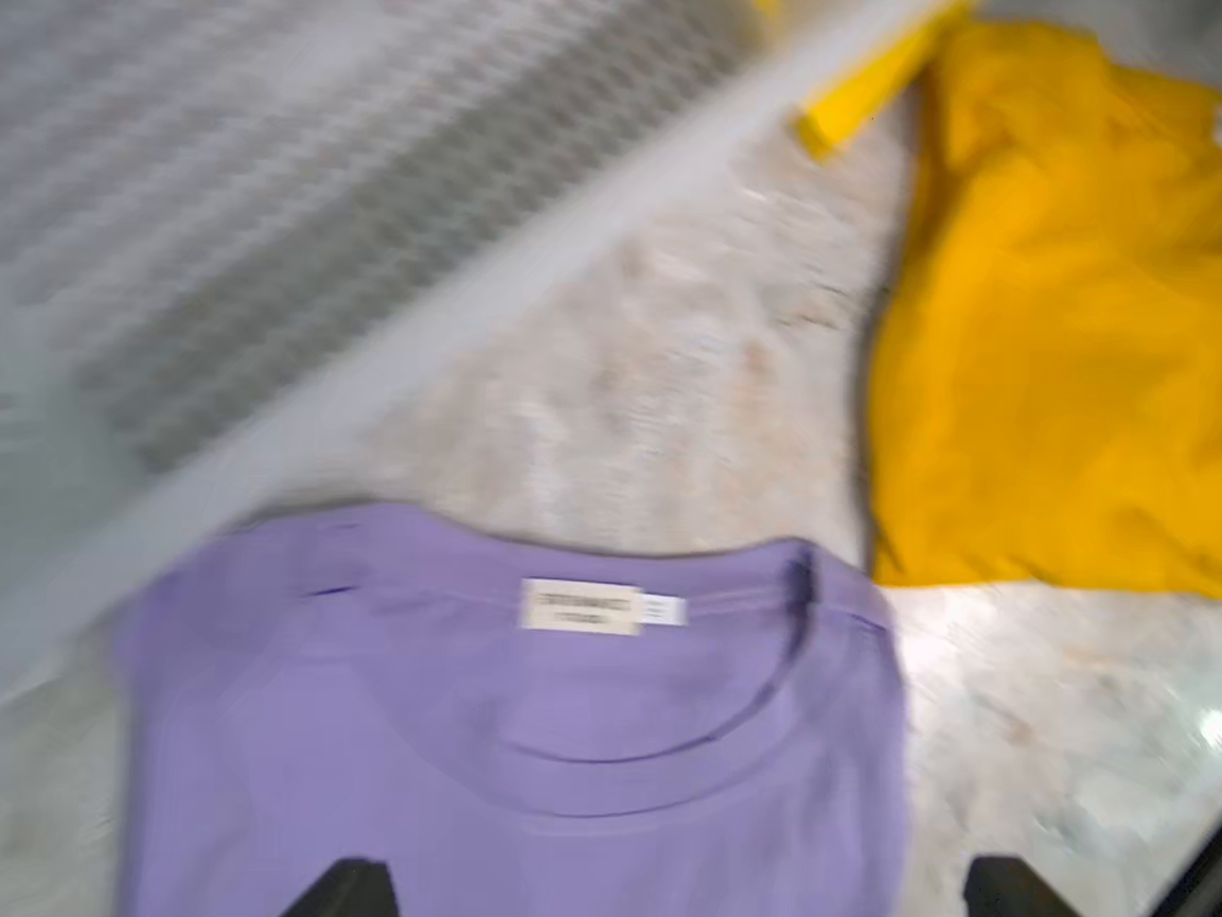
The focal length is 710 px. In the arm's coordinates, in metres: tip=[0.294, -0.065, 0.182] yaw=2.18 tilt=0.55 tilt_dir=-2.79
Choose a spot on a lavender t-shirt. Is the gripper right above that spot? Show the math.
Lavender t-shirt: at (622, 806)
Where the gripper would land: (608, 656)
Offset right in the image ~ 0.006 m
Offset up in the image ~ -0.051 m
Image right, in the arm's axes = (cos(yaw), sin(yaw)) = (cos(2.18), sin(2.18)) = (-0.572, 0.820)
Image up, in the arm's axes = (-sin(yaw), cos(yaw)) = (-0.820, -0.572)
Move = offset right * image right + offset up * image up = 0.006 * (-0.572, 0.820) + (-0.051) * (-0.820, -0.572) = (0.038, 0.034) m
Target = tip + move = (0.294, -0.065) + (0.038, 0.034) = (0.332, -0.031) m
Distance to move = sqrt(0.038**2 + 0.034**2) = 0.051 m
Lined up (within 0.02 m)? 0.051 >= 0.02, so no
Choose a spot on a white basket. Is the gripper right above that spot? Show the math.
White basket: at (142, 139)
Where the gripper would land: (608, 656)
Offset right in the image ~ -0.162 m
Offset up in the image ~ 0.172 m
Image right, in the arm's axes = (cos(yaw), sin(yaw)) = (cos(2.18), sin(2.18)) = (-0.572, 0.820)
Image up, in the arm's axes = (-sin(yaw), cos(yaw)) = (-0.820, -0.572)
Move = offset right * image right + offset up * image up = -0.162 * (-0.572, 0.820) + 0.172 * (-0.820, -0.572) = (-0.048, -0.231) m
Target = tip + move = (0.294, -0.065) + (-0.048, -0.231) = (0.246, -0.296) m
Distance to move = sqrt((-0.048)**2 + (-0.231)**2) = 0.236 m
Lined up (within 0.02 m)? 0.236 >= 0.02, so no
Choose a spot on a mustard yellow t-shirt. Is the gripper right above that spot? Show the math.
Mustard yellow t-shirt: at (1167, 386)
Where the gripper would land: (608, 656)
Offset right in the image ~ 0.241 m
Offset up in the image ~ 0.103 m
Image right, in the arm's axes = (cos(yaw), sin(yaw)) = (cos(2.18), sin(2.18)) = (-0.572, 0.820)
Image up, in the arm's axes = (-sin(yaw), cos(yaw)) = (-0.820, -0.572)
Move = offset right * image right + offset up * image up = 0.241 * (-0.572, 0.820) + 0.103 * (-0.820, -0.572) = (-0.222, 0.139) m
Target = tip + move = (0.294, -0.065) + (-0.222, 0.139) = (0.072, 0.074) m
Distance to move = sqrt((-0.222)**2 + 0.139**2) = 0.262 m
Lined up (within 0.02 m)? 0.262 >= 0.02, so no
